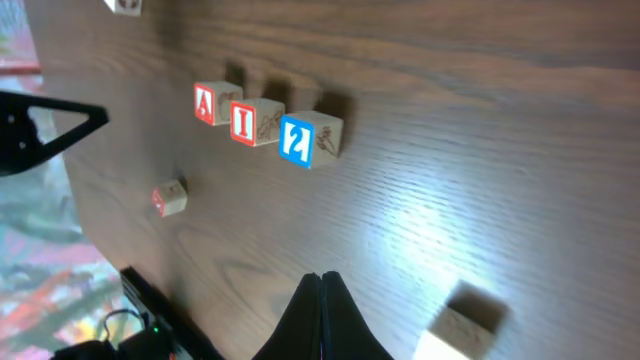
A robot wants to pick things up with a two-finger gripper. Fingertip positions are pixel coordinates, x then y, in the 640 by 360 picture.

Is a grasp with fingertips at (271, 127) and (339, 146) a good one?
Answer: No

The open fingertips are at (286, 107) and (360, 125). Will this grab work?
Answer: Yes

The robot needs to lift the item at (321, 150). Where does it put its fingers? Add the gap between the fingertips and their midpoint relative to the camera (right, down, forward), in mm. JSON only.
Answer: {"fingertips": [[300, 104], [333, 171]], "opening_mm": 53, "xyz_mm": [0, -29, 228]}

